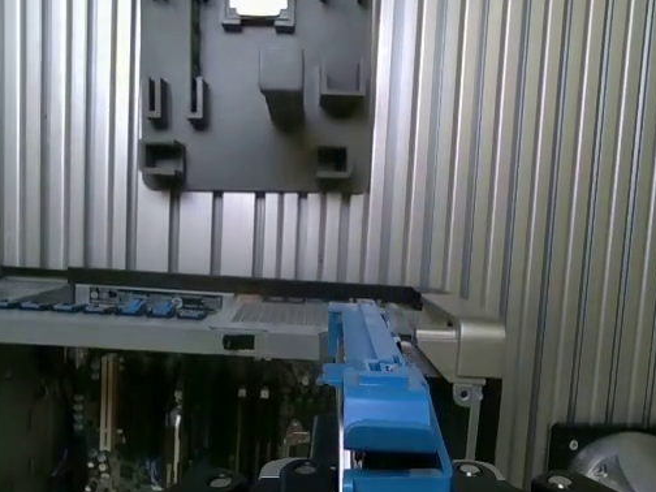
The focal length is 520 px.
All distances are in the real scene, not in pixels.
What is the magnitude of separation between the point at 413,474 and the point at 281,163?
397 millimetres

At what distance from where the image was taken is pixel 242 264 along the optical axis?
48.6 centimetres

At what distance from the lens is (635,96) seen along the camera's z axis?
51.2 centimetres

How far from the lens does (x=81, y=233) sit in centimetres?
46.9

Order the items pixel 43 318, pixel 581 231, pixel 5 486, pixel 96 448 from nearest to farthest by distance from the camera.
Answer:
pixel 43 318 → pixel 5 486 → pixel 96 448 → pixel 581 231

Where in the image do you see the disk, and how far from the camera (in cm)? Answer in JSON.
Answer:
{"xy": [387, 388], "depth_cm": 12.5}

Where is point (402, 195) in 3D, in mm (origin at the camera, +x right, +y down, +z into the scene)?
(71, -47, 495)

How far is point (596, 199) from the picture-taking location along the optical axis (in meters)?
0.508

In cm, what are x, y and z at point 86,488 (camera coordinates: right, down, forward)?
(-22.2, 22.3, 45.7)

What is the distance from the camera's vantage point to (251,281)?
468 millimetres

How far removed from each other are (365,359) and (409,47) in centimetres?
41.8

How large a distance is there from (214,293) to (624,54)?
0.459m

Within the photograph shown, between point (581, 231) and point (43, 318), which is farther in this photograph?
point (581, 231)

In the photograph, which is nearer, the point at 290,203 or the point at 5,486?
the point at 5,486

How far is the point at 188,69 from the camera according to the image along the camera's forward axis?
1.535 ft

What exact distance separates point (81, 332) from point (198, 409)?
7.19 inches

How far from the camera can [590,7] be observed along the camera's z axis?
0.512m

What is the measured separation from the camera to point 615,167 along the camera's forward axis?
510 millimetres
